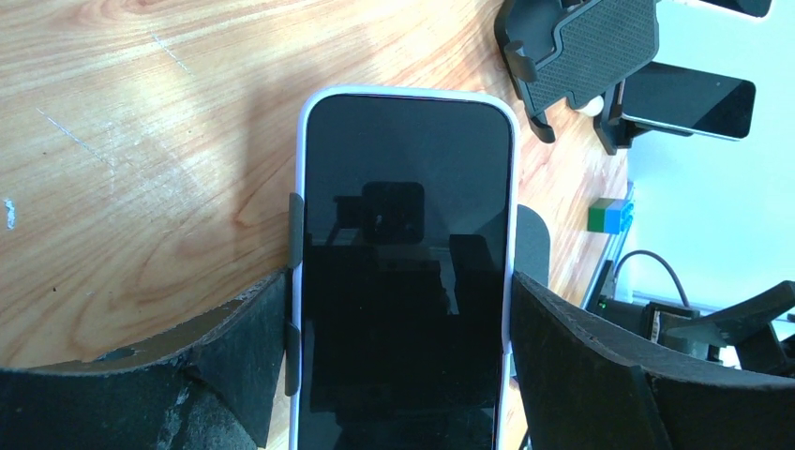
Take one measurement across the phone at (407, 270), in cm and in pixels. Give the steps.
True span ≈ 7.0 cm
Edges: (297, 267), (512, 273)
Apparent span = √((512 - 297)² + (273 - 267)²) = 215 px
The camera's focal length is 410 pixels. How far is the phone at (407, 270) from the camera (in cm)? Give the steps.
Depth = focal length · true span / apparent span = 410 · 7.0 / 215 = 13.3 cm
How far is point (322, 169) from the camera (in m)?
0.126
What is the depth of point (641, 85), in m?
0.455
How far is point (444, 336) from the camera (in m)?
0.134
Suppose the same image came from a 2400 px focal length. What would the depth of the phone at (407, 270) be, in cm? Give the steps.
Depth = focal length · true span / apparent span = 2400 · 7.0 / 215 = 78.1 cm
